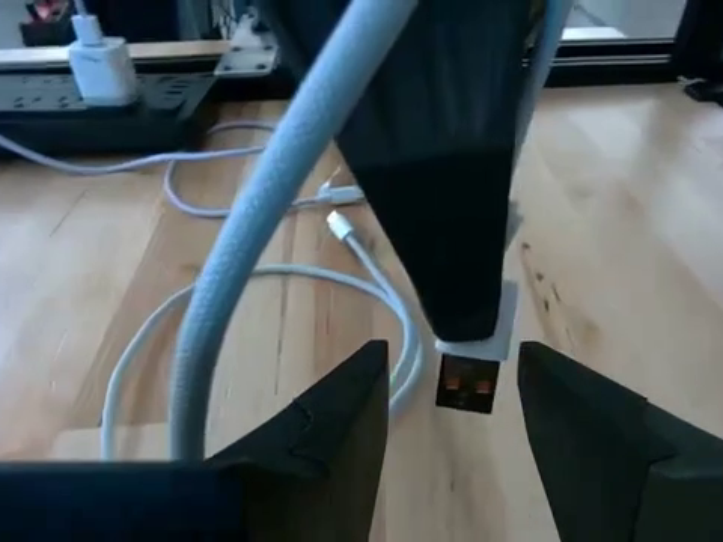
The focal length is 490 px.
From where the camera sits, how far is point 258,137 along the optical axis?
401 mm

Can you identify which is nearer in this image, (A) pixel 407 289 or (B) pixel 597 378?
(B) pixel 597 378

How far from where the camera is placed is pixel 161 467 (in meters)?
0.035

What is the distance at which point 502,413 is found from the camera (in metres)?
0.199

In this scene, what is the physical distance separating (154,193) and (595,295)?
0.289 m

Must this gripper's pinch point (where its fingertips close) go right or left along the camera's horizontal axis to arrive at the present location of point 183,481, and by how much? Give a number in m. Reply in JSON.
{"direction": "left", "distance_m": 0.034}

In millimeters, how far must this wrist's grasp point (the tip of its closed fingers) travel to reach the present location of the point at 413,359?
118

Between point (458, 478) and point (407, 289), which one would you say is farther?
point (407, 289)

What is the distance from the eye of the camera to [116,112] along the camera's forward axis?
1.202 ft

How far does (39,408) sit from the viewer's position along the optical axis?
0.222 meters

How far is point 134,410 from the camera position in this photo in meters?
0.217

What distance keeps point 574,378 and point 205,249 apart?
0.253 m

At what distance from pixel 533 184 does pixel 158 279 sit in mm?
242

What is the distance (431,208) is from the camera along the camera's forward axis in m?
0.085

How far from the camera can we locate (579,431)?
7.3 centimetres

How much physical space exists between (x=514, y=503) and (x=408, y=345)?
83mm

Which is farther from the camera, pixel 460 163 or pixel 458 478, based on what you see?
pixel 458 478

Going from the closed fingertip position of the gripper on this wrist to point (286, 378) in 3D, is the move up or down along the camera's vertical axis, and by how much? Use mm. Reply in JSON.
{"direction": "down", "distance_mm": 28}

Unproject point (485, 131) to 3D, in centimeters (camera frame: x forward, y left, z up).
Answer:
(7.9, -2.0, 2.3)

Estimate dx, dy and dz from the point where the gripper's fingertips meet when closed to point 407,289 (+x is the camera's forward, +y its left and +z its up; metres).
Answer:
(0.150, -0.003, 0.010)

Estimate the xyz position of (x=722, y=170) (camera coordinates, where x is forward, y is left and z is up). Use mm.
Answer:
(323, -258, 72)

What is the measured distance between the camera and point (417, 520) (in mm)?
171

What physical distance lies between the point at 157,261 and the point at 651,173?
1.079 ft

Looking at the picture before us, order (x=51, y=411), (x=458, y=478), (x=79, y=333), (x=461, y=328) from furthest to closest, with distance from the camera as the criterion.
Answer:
(x=79, y=333) → (x=51, y=411) → (x=458, y=478) → (x=461, y=328)

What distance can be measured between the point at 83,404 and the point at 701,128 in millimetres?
457

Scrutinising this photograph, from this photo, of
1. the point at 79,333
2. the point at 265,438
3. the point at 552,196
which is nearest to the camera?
the point at 265,438

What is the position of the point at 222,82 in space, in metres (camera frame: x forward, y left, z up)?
(0.439, 0.120, 0.165)
